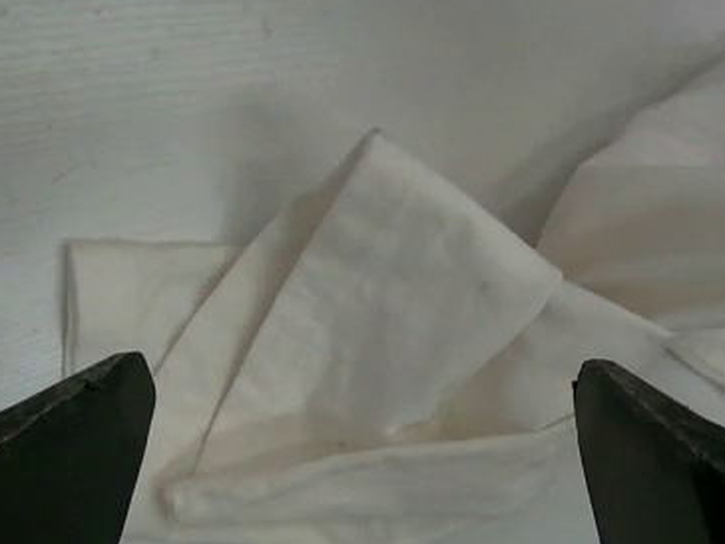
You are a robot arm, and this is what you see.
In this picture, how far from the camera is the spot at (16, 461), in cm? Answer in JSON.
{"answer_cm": 10}
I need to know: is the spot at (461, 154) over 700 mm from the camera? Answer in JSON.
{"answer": false}
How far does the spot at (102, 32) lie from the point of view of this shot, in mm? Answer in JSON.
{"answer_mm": 269}
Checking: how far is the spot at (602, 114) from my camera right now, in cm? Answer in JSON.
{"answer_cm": 40}
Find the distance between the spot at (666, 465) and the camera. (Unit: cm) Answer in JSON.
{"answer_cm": 10}
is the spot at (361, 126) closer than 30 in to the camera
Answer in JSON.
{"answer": true}
